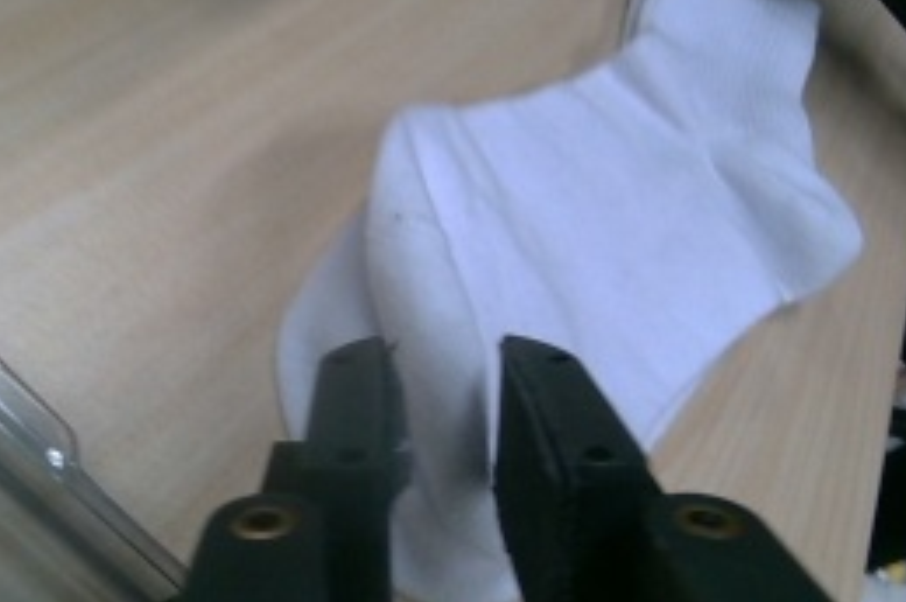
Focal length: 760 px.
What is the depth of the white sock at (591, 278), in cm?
18.6
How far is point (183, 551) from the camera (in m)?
0.11
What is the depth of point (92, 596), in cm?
10.2
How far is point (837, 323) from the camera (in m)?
0.24
